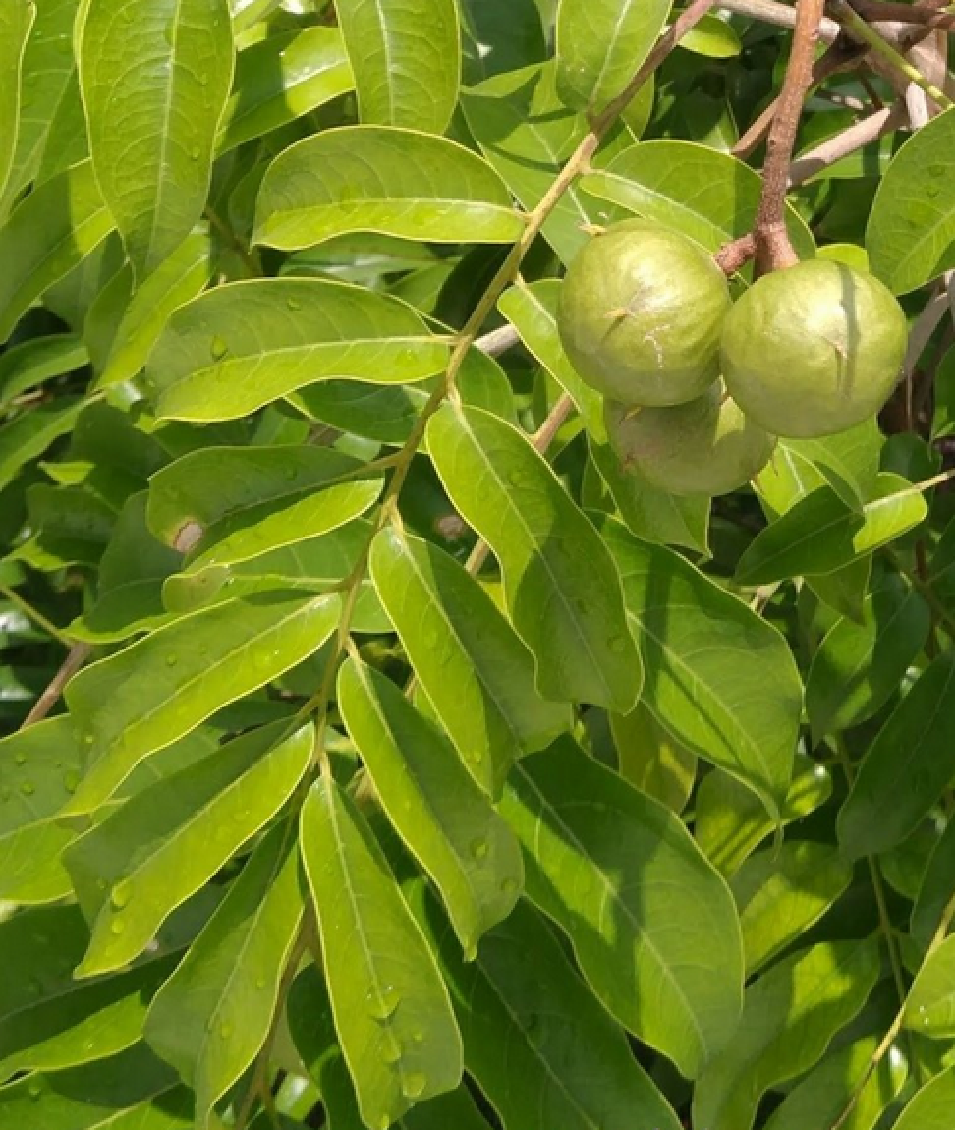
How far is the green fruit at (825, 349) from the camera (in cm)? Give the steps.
Endpoints: (719, 349), (907, 349)
True size ≈ 3.2 cm
Size in the image = 907 − 719 = 188 px
Focal length ≈ 2640 px
Depth = focal length × true size ÷ size in the image = 2640 × 3.2 ÷ 188 = 44.9 cm
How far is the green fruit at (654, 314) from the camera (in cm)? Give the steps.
Endpoints: (643, 221), (643, 407)
True size ≈ 3.3 cm
Size in the image = 407 − 221 = 186 px
Depth = focal length × true size ÷ size in the image = 2640 × 3.3 ÷ 186 = 46.8 cm
